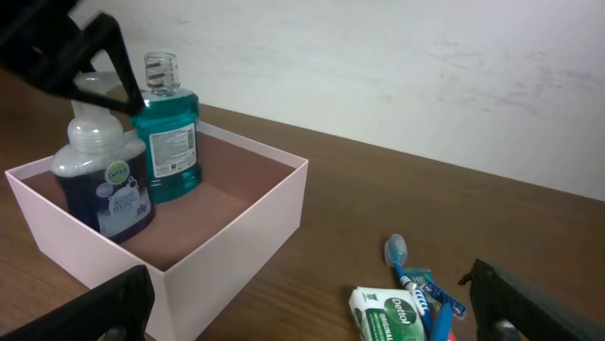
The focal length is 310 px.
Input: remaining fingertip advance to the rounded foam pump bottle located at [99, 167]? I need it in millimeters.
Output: 162 mm.
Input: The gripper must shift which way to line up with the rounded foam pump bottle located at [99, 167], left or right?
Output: Left.
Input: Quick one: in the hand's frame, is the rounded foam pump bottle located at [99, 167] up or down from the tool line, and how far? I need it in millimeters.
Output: Down by 34 mm.
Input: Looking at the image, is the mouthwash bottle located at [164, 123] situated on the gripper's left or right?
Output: Left.
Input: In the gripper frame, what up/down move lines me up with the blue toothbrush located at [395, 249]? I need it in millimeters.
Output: Down by 144 mm.
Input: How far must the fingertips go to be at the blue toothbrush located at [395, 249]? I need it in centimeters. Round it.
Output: 26 cm.
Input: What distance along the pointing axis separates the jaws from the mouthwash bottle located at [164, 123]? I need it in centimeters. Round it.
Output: 25 cm.
